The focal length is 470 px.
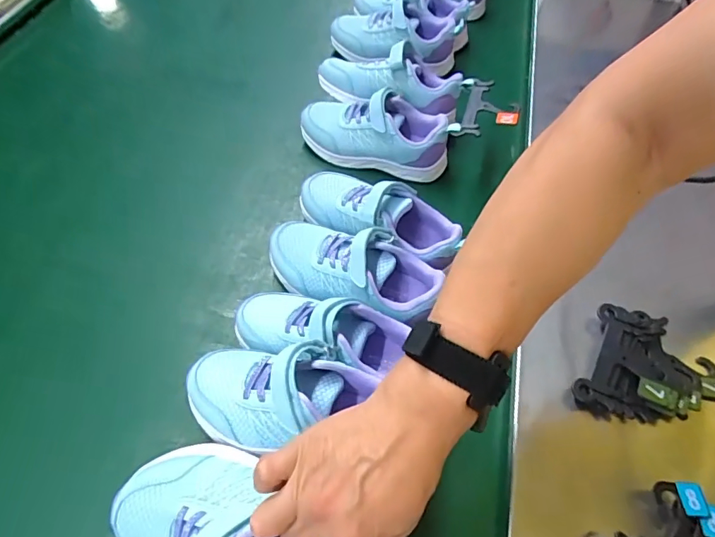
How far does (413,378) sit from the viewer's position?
0.879 feet

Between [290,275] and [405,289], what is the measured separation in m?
0.12

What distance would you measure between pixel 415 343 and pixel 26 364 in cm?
40.4

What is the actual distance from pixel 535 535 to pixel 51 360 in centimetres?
49.0

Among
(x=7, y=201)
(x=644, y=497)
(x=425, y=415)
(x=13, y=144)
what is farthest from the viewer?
(x=13, y=144)

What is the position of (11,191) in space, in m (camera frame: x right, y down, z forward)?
(-0.428, -0.095, 0.581)

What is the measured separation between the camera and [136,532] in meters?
0.33

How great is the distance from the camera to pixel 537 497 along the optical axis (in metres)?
0.44

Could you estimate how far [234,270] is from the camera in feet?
1.65

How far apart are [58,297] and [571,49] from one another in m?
0.91

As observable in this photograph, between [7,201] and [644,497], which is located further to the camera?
[7,201]

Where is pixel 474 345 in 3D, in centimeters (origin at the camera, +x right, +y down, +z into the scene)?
(6.4, 4.3, 25.9)

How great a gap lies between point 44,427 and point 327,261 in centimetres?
31.6

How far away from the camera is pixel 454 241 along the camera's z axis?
452mm

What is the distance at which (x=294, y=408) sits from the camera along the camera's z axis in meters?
0.33

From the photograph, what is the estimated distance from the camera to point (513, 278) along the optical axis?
0.26 meters

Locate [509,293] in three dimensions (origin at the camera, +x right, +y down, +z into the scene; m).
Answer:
(0.083, 0.014, 0.257)

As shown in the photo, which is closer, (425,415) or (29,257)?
(425,415)

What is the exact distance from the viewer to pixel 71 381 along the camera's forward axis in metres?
0.47

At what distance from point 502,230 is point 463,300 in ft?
0.16

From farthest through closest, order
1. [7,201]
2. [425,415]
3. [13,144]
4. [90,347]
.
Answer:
[13,144], [7,201], [90,347], [425,415]

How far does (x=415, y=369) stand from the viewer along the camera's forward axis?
269 millimetres

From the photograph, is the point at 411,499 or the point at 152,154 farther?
the point at 152,154
